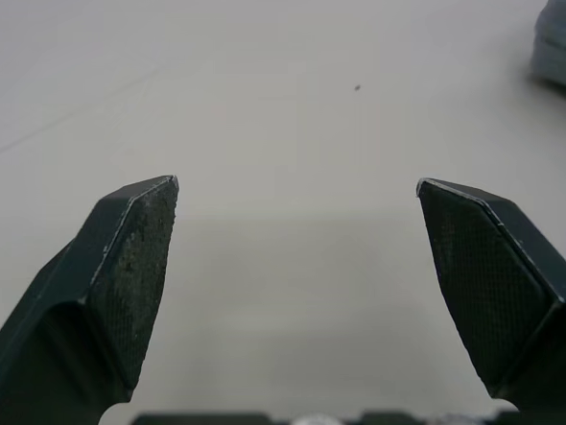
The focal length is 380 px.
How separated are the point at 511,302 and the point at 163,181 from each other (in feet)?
0.249

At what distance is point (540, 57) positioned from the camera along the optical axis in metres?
0.178

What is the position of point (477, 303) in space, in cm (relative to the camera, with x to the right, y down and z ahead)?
(3.7, 1.8, 7.1)

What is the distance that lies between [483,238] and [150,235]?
0.065m

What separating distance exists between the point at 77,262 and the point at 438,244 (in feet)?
0.245

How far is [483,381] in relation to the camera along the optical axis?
0.071 meters

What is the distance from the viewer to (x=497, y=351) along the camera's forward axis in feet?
0.217

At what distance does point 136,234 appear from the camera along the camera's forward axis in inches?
2.76

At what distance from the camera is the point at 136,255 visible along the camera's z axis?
2.75 inches

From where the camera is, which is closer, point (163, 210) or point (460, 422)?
point (460, 422)

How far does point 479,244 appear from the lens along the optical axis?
7.0cm

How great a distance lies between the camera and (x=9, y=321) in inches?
2.15

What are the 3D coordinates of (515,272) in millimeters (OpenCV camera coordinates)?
(39, 10, 61)

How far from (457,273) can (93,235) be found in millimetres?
71

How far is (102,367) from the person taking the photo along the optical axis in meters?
0.063

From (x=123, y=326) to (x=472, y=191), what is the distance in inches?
2.93

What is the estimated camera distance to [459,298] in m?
0.078

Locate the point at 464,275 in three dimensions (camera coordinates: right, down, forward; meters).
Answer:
(0.037, 0.013, 0.076)
